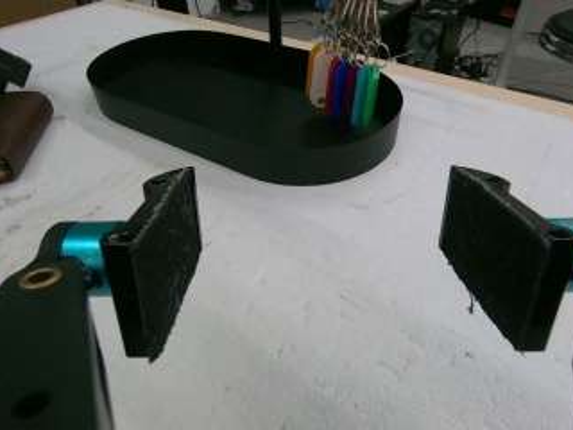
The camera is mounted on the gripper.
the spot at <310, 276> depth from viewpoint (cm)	21
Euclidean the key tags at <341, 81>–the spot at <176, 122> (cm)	13
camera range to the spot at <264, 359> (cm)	18
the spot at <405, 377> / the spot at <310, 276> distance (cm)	7
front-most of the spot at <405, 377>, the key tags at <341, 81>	spot at <405, 377>
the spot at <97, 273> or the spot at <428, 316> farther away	spot at <428, 316>
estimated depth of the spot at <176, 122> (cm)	29
